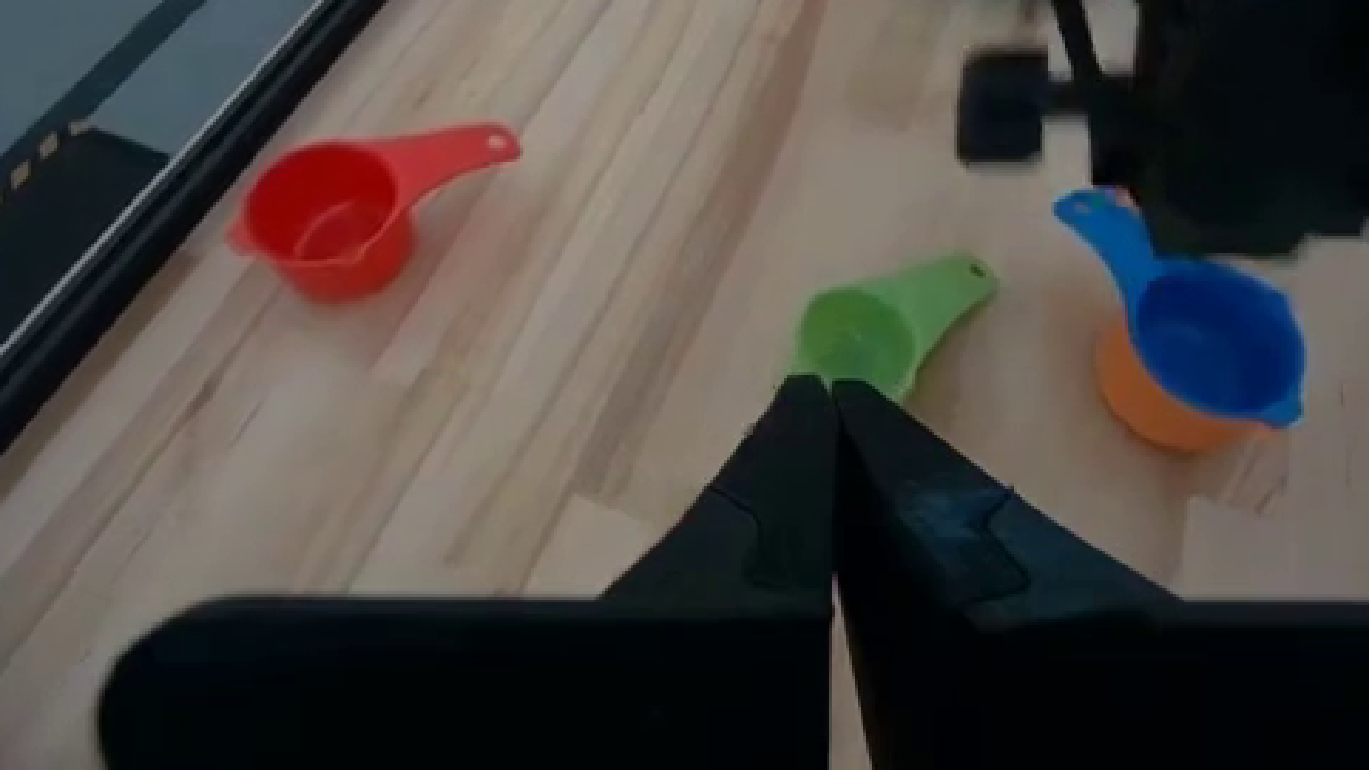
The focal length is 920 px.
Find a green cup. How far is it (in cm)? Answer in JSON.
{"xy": [876, 322], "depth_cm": 45.5}
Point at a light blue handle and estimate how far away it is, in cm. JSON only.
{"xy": [1089, 211], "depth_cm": 45.8}
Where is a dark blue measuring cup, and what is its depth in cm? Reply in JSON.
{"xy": [1211, 322], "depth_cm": 45.7}
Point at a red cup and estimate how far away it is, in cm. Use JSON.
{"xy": [328, 211], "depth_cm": 47.9}
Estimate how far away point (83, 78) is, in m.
1.60
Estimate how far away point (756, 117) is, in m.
0.55
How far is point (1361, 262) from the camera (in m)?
0.52
